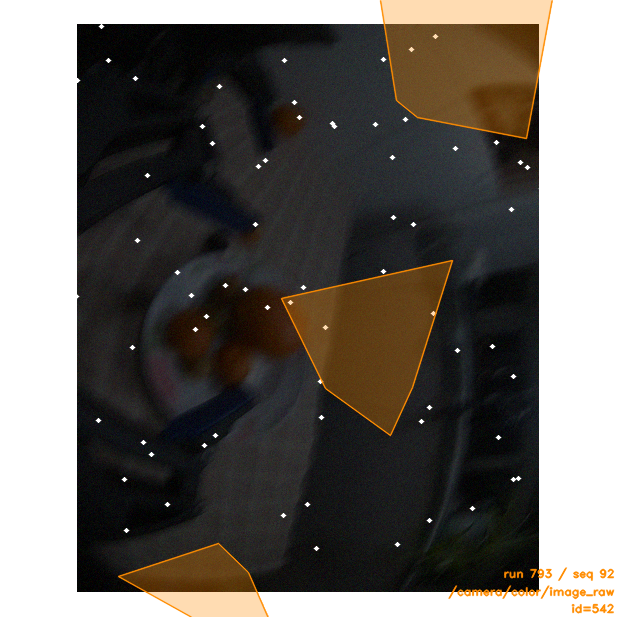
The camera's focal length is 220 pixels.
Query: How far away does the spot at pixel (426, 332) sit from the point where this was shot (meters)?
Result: Maybe 0.395 m.
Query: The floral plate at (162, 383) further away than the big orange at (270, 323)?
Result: No.
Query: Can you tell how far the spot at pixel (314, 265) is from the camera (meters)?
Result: Roughly 0.342 m from the viewpoint.
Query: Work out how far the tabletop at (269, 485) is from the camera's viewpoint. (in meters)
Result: Around 0.206 m.
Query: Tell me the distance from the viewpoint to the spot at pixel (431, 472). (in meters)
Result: The depth is 0.250 m.
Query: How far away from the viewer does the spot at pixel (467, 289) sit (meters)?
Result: It's about 0.397 m away.
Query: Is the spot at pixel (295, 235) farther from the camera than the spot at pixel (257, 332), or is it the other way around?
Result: The spot at pixel (295, 235), by depth.
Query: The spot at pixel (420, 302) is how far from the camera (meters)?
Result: Estimated at 0.434 m.
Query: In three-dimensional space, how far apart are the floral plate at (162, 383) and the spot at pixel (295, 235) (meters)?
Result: Roughly 0.267 m in a straight line.
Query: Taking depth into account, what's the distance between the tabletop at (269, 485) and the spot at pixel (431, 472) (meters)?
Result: Roughly 0.261 m.
